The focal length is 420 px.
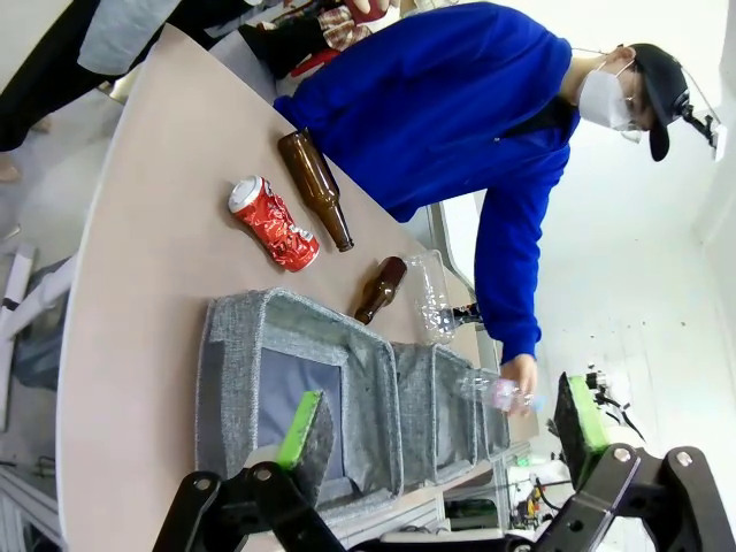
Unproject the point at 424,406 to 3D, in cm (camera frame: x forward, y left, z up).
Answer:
(58.8, -8.3, -18.2)

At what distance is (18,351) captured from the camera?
0.79 metres

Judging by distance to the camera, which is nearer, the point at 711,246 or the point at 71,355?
the point at 71,355

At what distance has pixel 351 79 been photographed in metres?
0.63

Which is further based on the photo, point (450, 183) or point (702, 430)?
point (702, 430)

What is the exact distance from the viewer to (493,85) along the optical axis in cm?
63.1

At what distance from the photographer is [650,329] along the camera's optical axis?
2.94 meters

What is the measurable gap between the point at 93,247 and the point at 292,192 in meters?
0.33

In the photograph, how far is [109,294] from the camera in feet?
0.99

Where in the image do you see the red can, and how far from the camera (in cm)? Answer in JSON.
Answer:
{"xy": [274, 223], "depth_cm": 46.7}

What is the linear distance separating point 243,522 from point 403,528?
3.115 ft

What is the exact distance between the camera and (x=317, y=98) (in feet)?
2.17

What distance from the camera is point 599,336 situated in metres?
3.17

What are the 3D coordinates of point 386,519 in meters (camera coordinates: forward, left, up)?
(0.829, -0.042, -0.529)

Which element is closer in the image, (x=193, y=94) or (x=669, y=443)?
(x=193, y=94)

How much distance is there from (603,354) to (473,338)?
250.6 cm

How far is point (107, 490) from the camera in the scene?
250 mm

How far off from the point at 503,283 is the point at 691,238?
335.8cm
